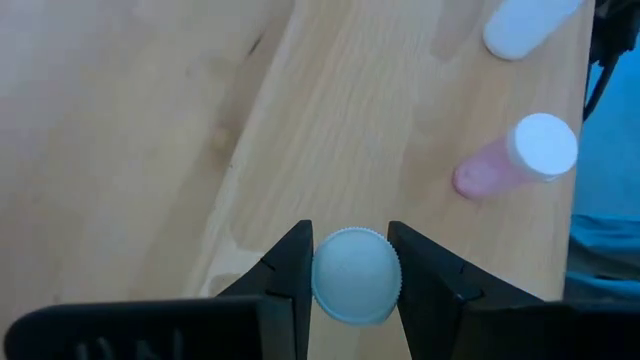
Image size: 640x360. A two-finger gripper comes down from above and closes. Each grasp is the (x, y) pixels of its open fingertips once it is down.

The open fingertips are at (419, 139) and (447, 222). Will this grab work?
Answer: No

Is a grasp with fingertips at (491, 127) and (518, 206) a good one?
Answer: Yes

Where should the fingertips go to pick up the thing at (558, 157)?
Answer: [[476, 121], [529, 212]]

